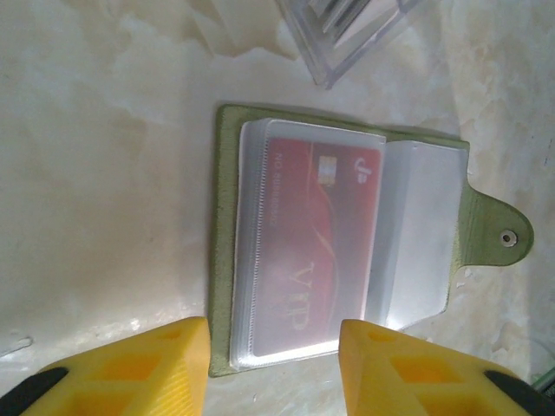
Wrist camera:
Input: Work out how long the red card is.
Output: 0.084 m
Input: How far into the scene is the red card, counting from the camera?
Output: 0.135 m
